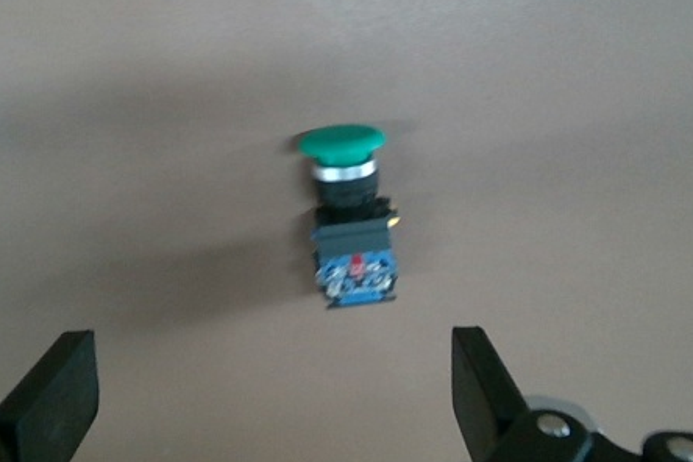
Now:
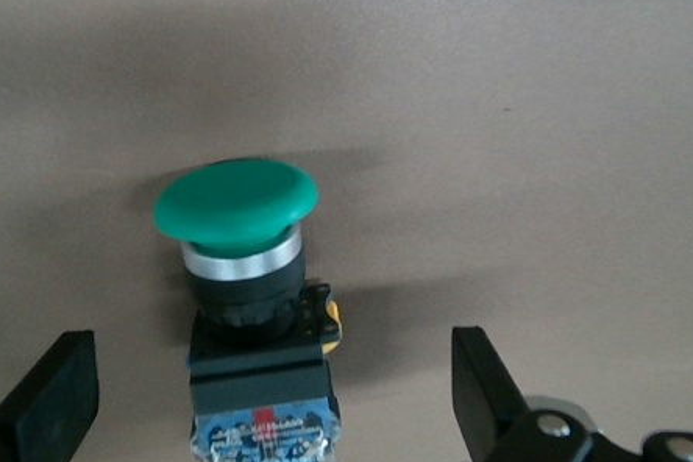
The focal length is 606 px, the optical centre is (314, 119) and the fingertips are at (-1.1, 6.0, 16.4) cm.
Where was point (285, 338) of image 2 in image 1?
[367, 217]
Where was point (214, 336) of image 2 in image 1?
[331, 213]
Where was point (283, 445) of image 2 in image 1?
[366, 278]
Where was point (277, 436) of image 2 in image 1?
[363, 272]
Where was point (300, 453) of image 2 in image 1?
[376, 283]
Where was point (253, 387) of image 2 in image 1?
[351, 243]
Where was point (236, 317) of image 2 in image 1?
[342, 202]
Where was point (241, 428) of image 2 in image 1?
[344, 267]
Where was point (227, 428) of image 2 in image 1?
[336, 267]
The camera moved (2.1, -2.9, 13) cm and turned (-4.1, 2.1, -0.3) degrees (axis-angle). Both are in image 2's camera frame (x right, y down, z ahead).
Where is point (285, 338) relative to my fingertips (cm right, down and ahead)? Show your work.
Match in image 1: (367, 217)
Lens distortion: small
Corrected for the turn = (367, 217) rotated by (4.1, -2.1, 0.3) degrees = (344, 173)
Shift in y = 173 - 338 = -165 px
Pixels from centre = 173 - 119 = 54 px
Depth = (focal length * move down - pixels from centre * move ahead) / shift = (606 * (-2.9) - 54 * 13) / (-165) = (-1757.4 - 702) / (-165) = -2459.4 / (-165) = 14.9 cm
Right of the camera = (x - centre x) * depth / focal length = (285 - 314) * 14.9 / 606 = -0.7 cm
Down from the camera = (y - centre y) * depth / focal length = (338 - 119) * 14.9 / 606 = 5.4 cm
From the fingertips = (right, down, depth) - fingertips = (-0.7, 5.4, 14.9) - (-1.1, 6.0, 16.4) = (0.4, -0.6, -1.5) cm
If I closed now, would that point be between the fingertips? yes
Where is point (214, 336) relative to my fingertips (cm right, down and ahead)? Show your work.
Match in image 1: (331, 213)
Lens distortion: small
Corrected for the turn = (331, 213) rotated by (4.1, -2.1, 0.3) degrees = (308, 169)
Shift in y = 169 - 336 = -167 px
Pixels from centre = 169 - 119 = 50 px
Depth = (focal length * move down - pixels from centre * move ahead) / shift = (606 * (-2.9) - 50 * 13) / (-167) = (-1757.4 - 650) / (-167) = -2407.4 / (-167) = 14.4 cm
Right of the camera = (x - centre x) * depth / focal length = (214 - 314) * 14.4 / 606 = -2.4 cm
Down from the camera = (y - centre y) * depth / focal length = (336 - 119) * 14.4 / 606 = 5.2 cm
From the fingertips = (right, down, depth) - fingertips = (-2.4, 5.2, 14.4) - (-1.1, 6.0, 16.4) = (-1.3, -0.8, -2.0) cm
If I closed now, would that point be between the fingertips? maybe
